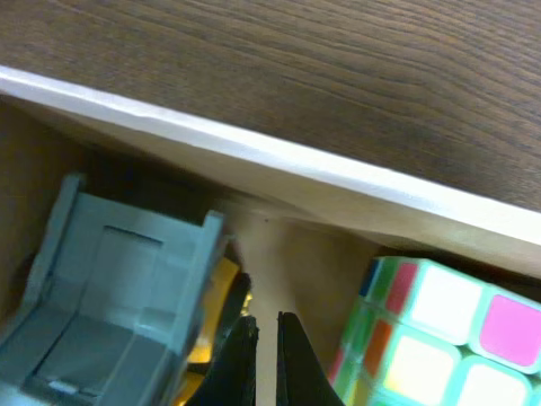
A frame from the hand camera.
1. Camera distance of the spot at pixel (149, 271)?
98 millimeters
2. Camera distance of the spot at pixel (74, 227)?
100 millimeters
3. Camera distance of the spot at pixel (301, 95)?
171 millimeters
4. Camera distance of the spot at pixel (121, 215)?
101 millimeters
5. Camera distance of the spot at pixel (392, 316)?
106 millimeters
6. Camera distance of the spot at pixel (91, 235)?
100 millimeters
